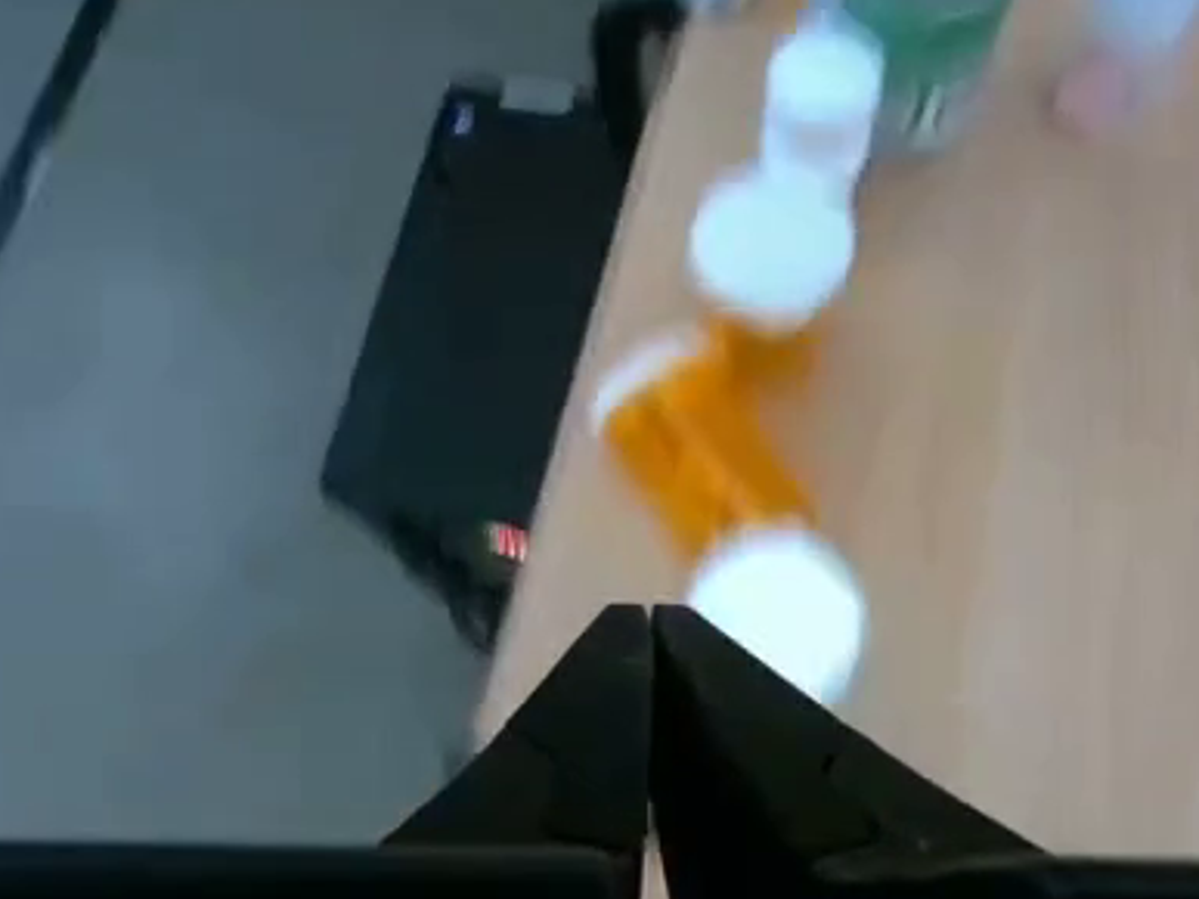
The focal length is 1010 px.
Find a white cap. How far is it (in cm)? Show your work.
Location: (779, 596)
Endpoints: (722, 546), (859, 652)
Span in the image = sqrt((859 - 722)^2 + (652 - 546)^2) = 173 px
True span: about 3.9 cm
Depth = focal length * true span / span in the image = 1010 * 3.9 / 173 = 22.8 cm
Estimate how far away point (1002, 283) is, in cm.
34.3
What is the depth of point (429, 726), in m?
1.360
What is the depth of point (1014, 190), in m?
0.355
